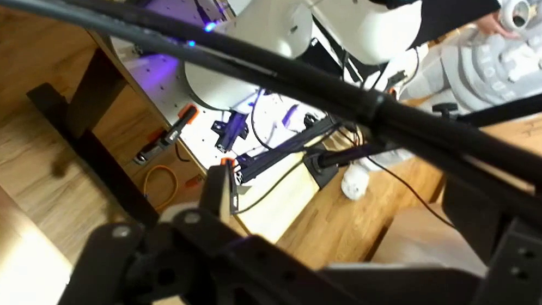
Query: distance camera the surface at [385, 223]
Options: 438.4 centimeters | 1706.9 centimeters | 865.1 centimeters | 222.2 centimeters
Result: 222.2 centimeters
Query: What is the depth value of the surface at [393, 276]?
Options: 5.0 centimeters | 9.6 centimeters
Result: 9.6 centimeters
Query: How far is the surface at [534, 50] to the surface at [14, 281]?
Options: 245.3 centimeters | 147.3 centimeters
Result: 147.3 centimeters
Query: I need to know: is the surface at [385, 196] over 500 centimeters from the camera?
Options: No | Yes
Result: No
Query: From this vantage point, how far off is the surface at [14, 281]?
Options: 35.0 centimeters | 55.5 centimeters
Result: 55.5 centimeters
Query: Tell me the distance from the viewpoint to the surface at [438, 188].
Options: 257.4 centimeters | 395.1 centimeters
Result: 257.4 centimeters
